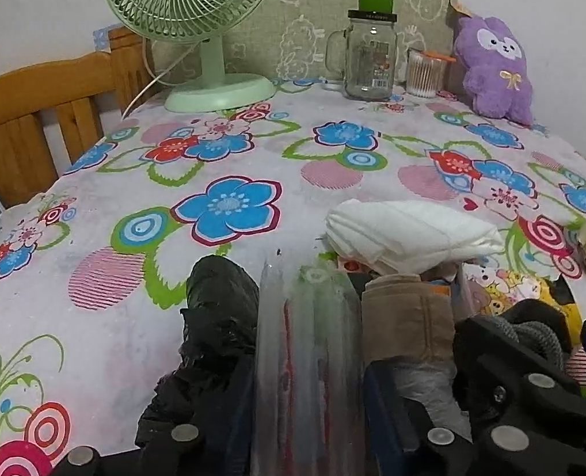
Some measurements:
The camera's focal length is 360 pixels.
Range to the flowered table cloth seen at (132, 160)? The depth is 34.7 cm.
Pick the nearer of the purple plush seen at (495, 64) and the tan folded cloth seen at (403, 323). Going with the tan folded cloth.
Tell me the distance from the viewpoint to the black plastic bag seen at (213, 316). 12.3 cm from the camera.
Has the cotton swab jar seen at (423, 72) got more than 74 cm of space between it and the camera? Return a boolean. false
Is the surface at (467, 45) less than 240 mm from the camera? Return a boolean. false
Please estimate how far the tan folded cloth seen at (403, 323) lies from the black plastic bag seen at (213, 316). Around 6.9 cm, point to point.
